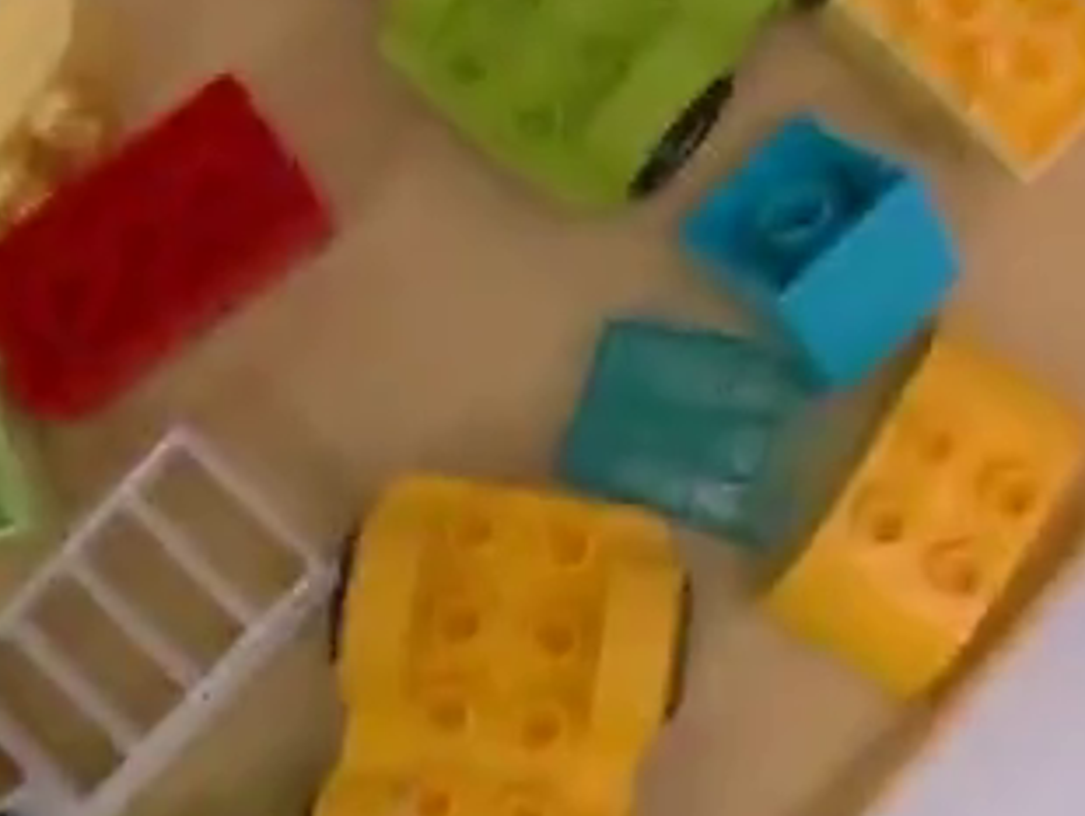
Should someone behind the camera, looking the same way, grab the red brick near 138,250 with their right or left hand to avoid reaching across their body? Answer in JSON.
Answer:
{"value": "left"}
If a strip of tape covers one side edge of the picture far enough to hide the yellow brick near 939,513 but not the translucent teal block near 680,425, which edge is it on: right or left? Answer in JSON.
Answer:
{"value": "right"}
Which way should the yellow brick near 939,513 slide to reach the farther side edge of the photo, right or left? Answer in JSON.
Answer:
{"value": "left"}
If a zoomed-in crop is centered on the red brick near 138,250 and I want it on the translucent teal block near 680,425 instead, which way do I slide the crop, right or left? Answer in JSON.
Answer:
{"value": "right"}
